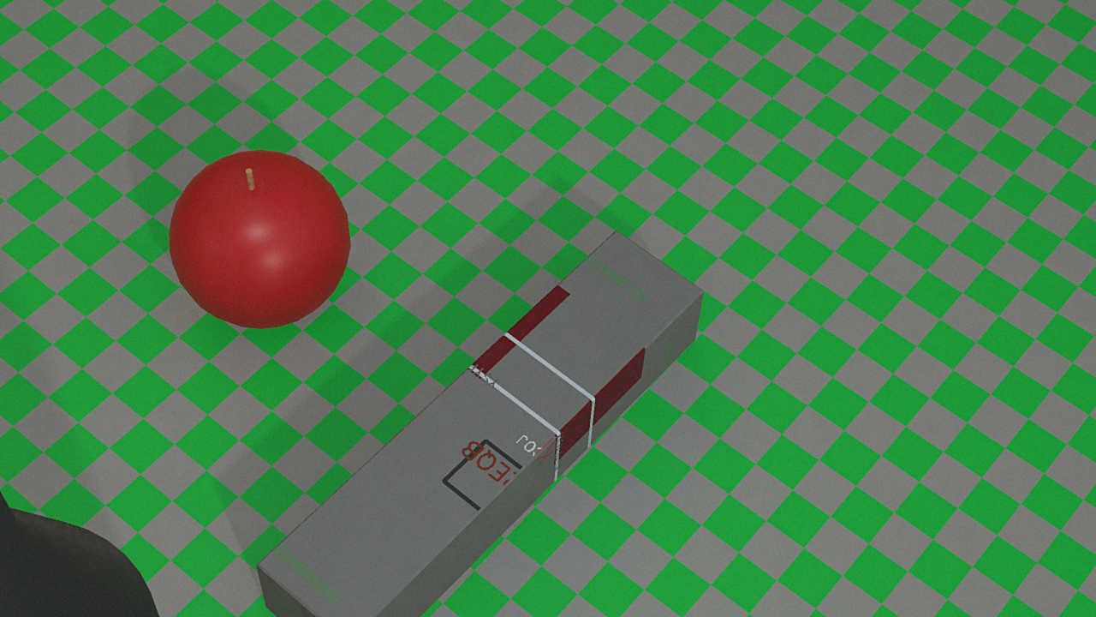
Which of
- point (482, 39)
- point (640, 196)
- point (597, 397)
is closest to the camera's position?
point (597, 397)

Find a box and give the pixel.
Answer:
(487, 443)

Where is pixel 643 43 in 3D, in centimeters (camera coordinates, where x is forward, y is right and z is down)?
(81.2, 4.5, -12.4)

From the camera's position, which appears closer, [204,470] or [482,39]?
[204,470]

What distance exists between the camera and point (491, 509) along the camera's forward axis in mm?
637

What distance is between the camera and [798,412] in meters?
0.700

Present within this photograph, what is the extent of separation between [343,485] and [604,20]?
0.959 ft

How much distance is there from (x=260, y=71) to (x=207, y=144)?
4.8 centimetres

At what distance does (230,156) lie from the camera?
27.16 inches

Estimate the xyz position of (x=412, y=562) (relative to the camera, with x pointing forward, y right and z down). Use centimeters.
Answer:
(61.6, -4.8, 9.0)

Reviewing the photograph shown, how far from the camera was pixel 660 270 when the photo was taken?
69.2cm

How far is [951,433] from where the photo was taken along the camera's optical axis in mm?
697

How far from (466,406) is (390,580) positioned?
7.6 centimetres

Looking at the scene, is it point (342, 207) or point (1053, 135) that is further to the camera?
point (1053, 135)

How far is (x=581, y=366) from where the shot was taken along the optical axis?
0.665 meters

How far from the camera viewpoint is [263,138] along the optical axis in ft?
2.532

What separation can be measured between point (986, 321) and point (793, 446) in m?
0.106

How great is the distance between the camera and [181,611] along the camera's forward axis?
642 mm
